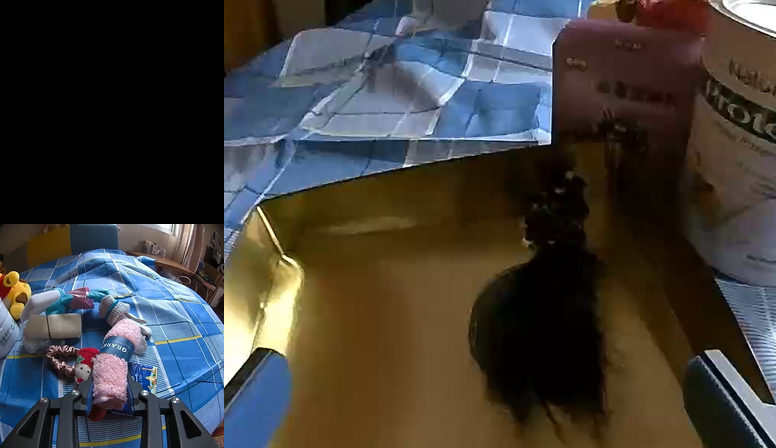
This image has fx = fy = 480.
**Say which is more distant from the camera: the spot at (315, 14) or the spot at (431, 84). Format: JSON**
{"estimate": "spot at (315, 14)"}

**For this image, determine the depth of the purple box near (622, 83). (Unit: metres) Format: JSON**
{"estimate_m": 0.312}

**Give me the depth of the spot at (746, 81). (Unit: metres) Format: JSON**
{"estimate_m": 0.224}

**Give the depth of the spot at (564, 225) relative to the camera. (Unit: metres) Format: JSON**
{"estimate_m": 0.301}

